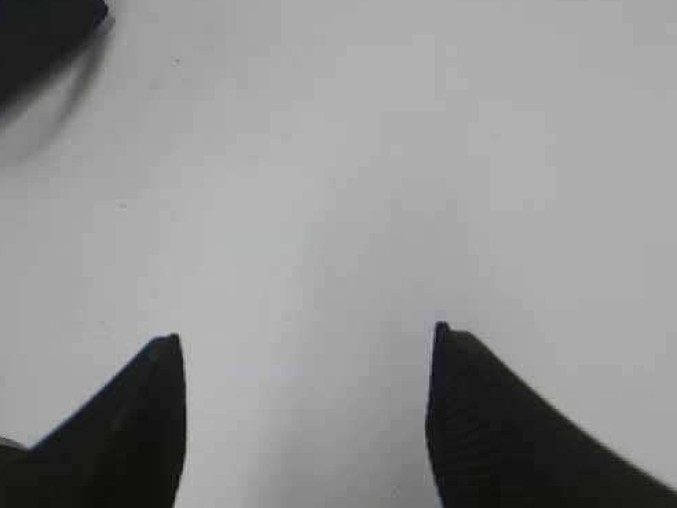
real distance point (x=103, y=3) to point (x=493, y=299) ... 34.1 centimetres
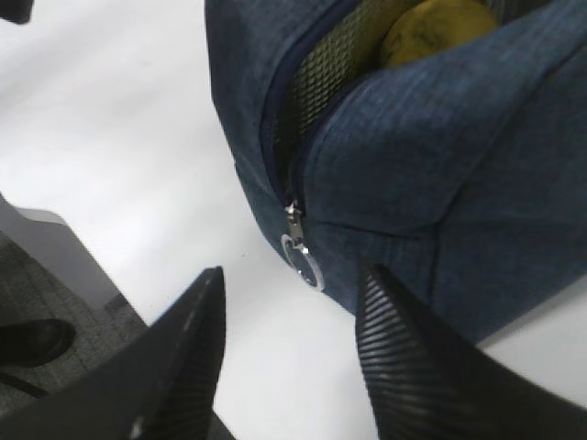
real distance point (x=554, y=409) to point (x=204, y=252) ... 26.2 centimetres
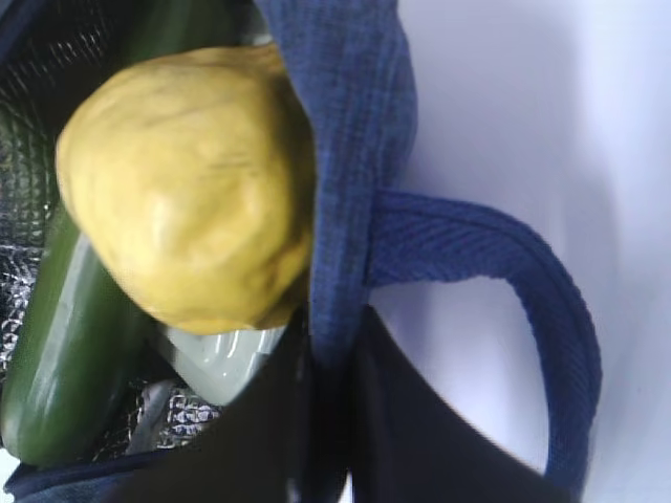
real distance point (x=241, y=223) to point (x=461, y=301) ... 10.4 centimetres
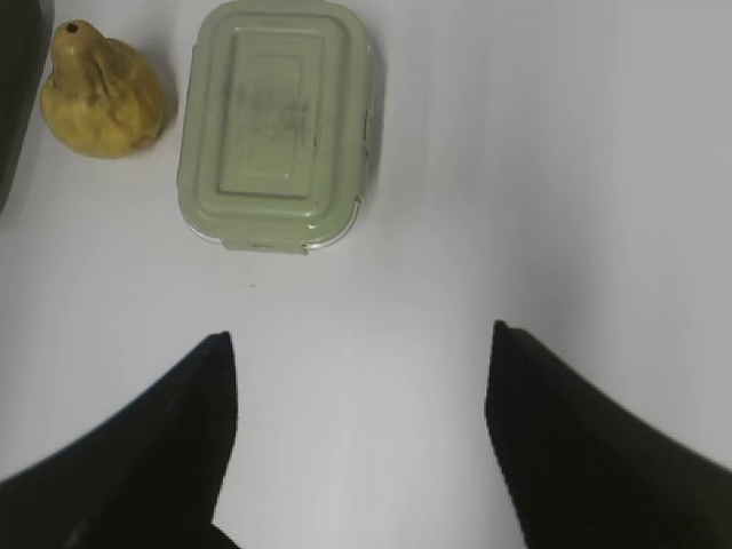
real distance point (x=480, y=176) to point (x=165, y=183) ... 21.0 centimetres
